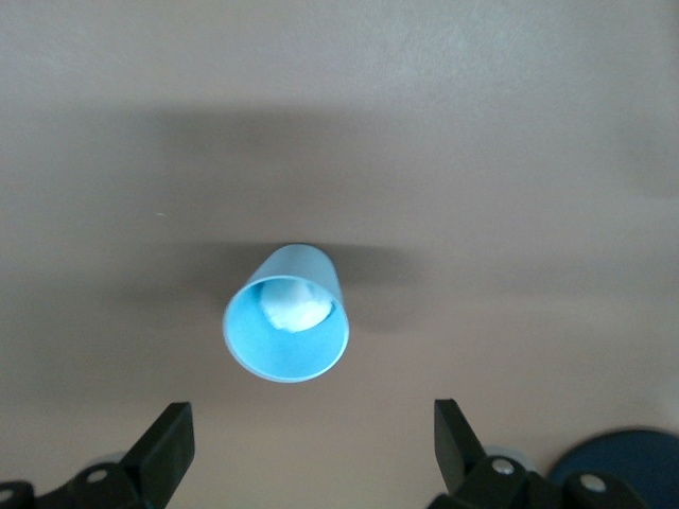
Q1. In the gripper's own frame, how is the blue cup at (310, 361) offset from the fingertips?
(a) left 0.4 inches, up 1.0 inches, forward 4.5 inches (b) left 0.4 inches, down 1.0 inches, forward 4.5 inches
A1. b

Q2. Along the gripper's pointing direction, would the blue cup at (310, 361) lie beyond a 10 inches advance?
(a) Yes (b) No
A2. b

